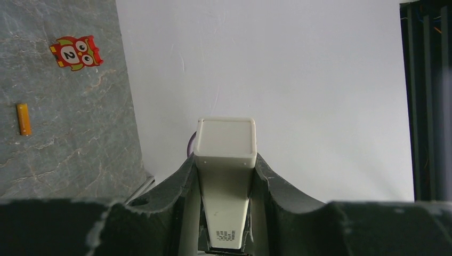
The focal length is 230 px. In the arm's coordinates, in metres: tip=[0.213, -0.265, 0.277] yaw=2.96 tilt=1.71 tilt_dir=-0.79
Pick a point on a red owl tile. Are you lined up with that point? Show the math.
Red owl tile: pixel (75, 50)
Going straight down, the gripper lands: left of the image
Error right in the image ≈ -0.213 m (measured parallel to the ground, though from here the point appears right of the landing spot)
Error up in the image ≈ 0.221 m
Image right, in the arm's axes = (cos(yaw), sin(yaw)) = (cos(2.96), sin(2.96)) = (-0.984, 0.181)
Image up, in the arm's axes = (-sin(yaw), cos(yaw)) = (-0.181, -0.984)
Move = error right * image right + error up * image up = -0.213 * (-0.984, 0.181) + 0.221 * (-0.181, -0.984) = (0.170, -0.256) m
New position = tip + move = (0.213, -0.265) + (0.170, -0.256) = (0.383, -0.521) m
Distance to move = sqrt(0.170^2 + (-0.256)^2) = 0.307 m
Lined up (within 0.02 m)? 0.307 >= 0.02, so no
